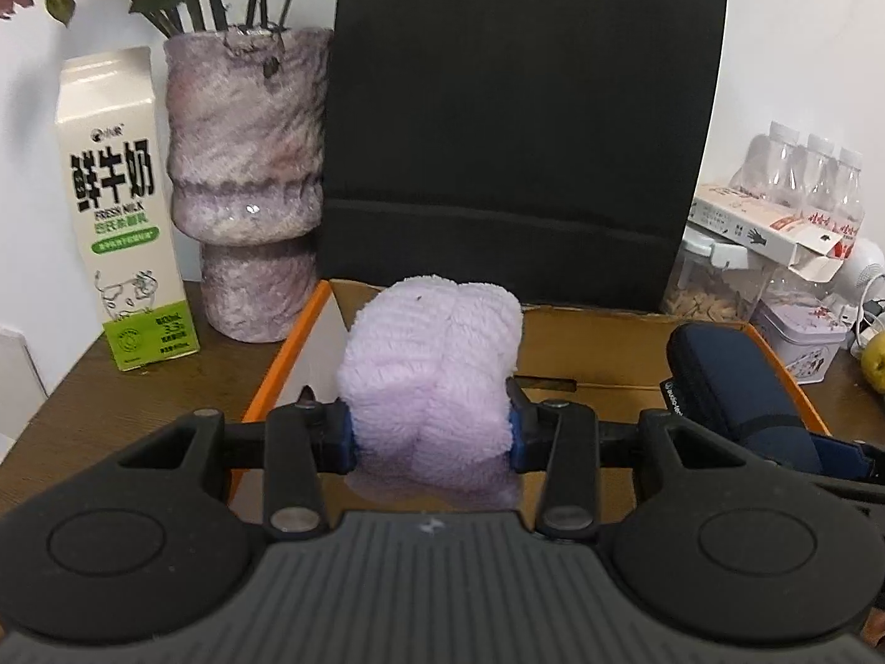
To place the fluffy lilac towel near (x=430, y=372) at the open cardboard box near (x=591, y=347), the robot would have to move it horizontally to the right in the image.
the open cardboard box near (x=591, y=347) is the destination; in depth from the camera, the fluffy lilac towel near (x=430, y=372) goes farther
